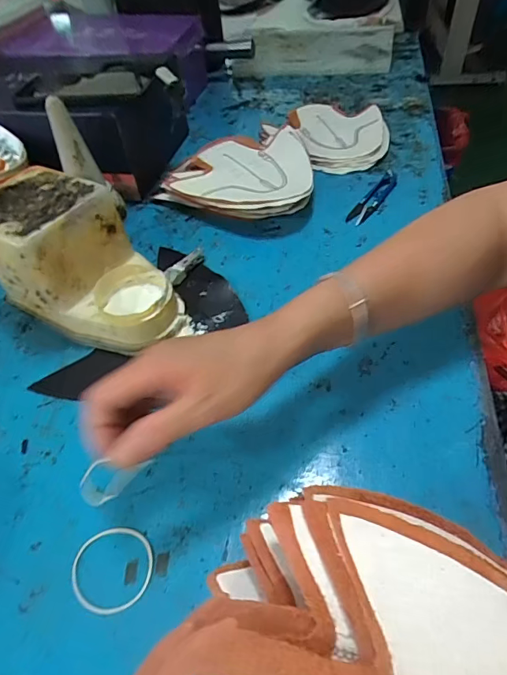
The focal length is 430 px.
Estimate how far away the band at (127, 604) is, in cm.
28.3
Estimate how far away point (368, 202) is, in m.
0.542
